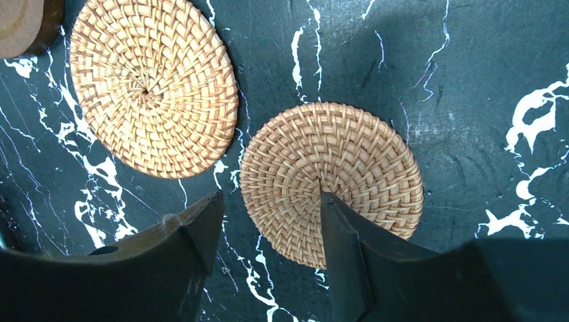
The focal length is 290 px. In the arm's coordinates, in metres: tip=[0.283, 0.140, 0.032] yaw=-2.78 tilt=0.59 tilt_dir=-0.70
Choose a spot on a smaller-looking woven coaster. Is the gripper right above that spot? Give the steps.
Smaller-looking woven coaster: at (325, 145)
Going straight down, the gripper lands at: (274, 192)
Gap right in the image ≈ 0.026 m
Gap up in the image ≈ 0.029 m
Image right, in the arm's axes = (cos(yaw), sin(yaw)) = (cos(-2.78), sin(-2.78)) = (-0.935, -0.354)
Image up, in the arm's axes = (-sin(yaw), cos(yaw)) = (0.354, -0.935)
Move = gap right * image right + gap up * image up = 0.026 * (-0.935, -0.354) + 0.029 * (0.354, -0.935) = (-0.014, -0.036) m
Target = tip + move = (0.283, 0.140) + (-0.014, -0.036) = (0.269, 0.104) m
Distance to move = sqrt((-0.014)^2 + (-0.036)^2) = 0.039 m
Lined up (within 0.02 m)? 0.039 >= 0.02, so no
